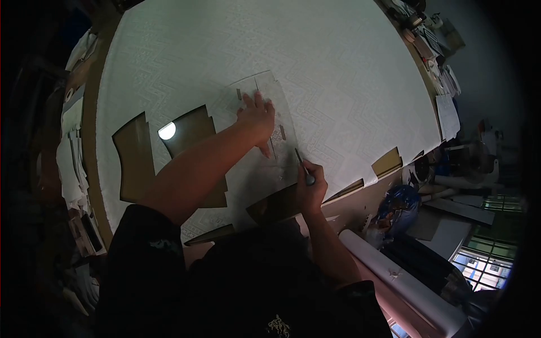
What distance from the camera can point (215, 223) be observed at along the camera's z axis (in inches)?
16.76

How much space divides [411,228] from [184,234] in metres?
2.008

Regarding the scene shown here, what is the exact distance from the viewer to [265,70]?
45.6cm

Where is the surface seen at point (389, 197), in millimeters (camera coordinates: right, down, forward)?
(1275, 345, 1459)

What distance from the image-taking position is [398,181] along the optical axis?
1.532 m

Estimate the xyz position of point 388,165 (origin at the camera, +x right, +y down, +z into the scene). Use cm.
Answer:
(41.7, 0.3, 49.3)

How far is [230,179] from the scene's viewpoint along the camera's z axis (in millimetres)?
435

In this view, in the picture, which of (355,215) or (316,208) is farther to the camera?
(355,215)

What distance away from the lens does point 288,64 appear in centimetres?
46.6

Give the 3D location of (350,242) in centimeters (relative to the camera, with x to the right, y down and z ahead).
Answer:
(65.4, 61.3, 114.8)

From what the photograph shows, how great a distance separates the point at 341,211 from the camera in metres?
1.388

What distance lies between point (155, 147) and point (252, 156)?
0.283m

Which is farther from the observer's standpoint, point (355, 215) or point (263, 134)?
point (355, 215)

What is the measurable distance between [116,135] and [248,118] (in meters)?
0.467

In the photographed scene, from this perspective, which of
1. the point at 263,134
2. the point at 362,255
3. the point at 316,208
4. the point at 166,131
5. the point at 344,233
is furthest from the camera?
the point at 166,131

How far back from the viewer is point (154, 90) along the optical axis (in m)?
0.419

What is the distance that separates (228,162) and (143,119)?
0.372m

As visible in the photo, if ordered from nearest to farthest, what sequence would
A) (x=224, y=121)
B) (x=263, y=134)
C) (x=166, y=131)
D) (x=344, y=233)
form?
(x=263, y=134) < (x=224, y=121) < (x=344, y=233) < (x=166, y=131)

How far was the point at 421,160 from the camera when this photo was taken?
5.196 ft

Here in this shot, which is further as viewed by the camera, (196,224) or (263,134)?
(196,224)

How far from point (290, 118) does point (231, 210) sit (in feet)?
0.963

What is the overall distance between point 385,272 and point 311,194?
0.980 m

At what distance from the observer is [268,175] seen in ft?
1.451
